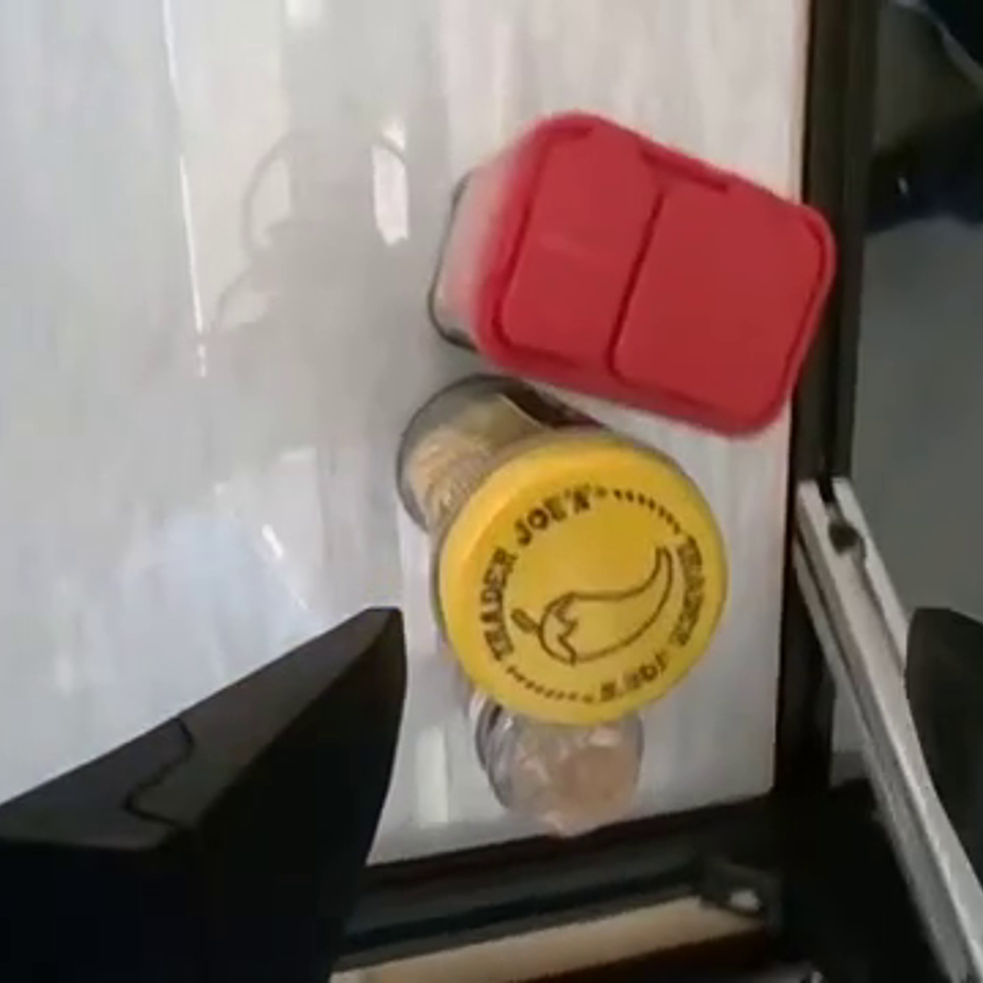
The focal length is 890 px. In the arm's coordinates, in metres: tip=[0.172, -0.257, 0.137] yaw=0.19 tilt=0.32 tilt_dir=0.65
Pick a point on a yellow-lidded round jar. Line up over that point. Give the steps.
Yellow-lidded round jar: at (580, 580)
Going straight down, the gripper lands at: (590, 579)
Offset right in the image ≈ -0.002 m
Offset up in the image ≈ -0.001 m
Image right, in the arm's axes = (cos(yaw), sin(yaw)) = (cos(0.19), sin(0.19)) = (0.982, 0.189)
Image up, in the arm's axes = (-sin(yaw), cos(yaw)) = (-0.189, 0.982)
Move = offset right × image right + offset up × image up = -0.002 × (0.982, 0.189) + (-0.001) × (-0.189, 0.982) = (-0.002, -0.001) m
New position = tip + move = (0.172, -0.257) + (-0.002, -0.001) = (0.170, -0.258) m
Distance to move = √((-0.002)² + (-0.001)²) = 0.002 m
Lined up to begin with (within 0.02 m)? 0.002 < 0.02, so yes
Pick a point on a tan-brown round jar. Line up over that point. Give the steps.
Tan-brown round jar: at (558, 765)
Going straight down, the gripper lands at: (590, 579)
Offset right in the image ≈ 0.008 m (as if seen from straight overhead; perspective puts the point's pixel left of the landing spot)
Offset up in the image ≈ -0.064 m
Image right, in the arm's axes = (cos(yaw), sin(yaw)) = (cos(0.19), sin(0.19)) = (0.982, 0.189)
Image up, in the arm's axes = (-sin(yaw), cos(yaw)) = (-0.189, 0.982)
Move = offset right × image right + offset up × image up = 0.008 × (0.982, 0.189) + (-0.064) × (-0.189, 0.982) = (0.020, -0.061) m
New position = tip + move = (0.172, -0.257) + (0.020, -0.061) = (0.192, -0.318) m
Distance to move = √(0.020² + (-0.061)²) = 0.064 m
Lined up to begin with (within 0.02 m)? 0.064 ≥ 0.02, so no
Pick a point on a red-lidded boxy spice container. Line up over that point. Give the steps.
Red-lidded boxy spice container: at (643, 266)
Going straight down, the gripper lands at: (590, 579)
Offset right in the image ≈ 0.019 m
Offset up in the image ≈ 0.049 m
Image right, in the arm's axes = (cos(yaw), sin(yaw)) = (cos(0.19), sin(0.19)) = (0.982, 0.189)
Image up, in the arm's axes = (-sin(yaw), cos(yaw)) = (-0.189, 0.982)
Move = offset right × image right + offset up × image up = 0.019 × (0.982, 0.189) + 0.049 × (-0.189, 0.982) = (0.009, 0.052) m
New position = tip + move = (0.172, -0.257) + (0.009, 0.052) = (0.181, -0.205) m
Distance to move = √(0.009² + 0.052²) = 0.053 m
Lined up to begin with (within 0.02 m)? 0.053 ≥ 0.02, so no
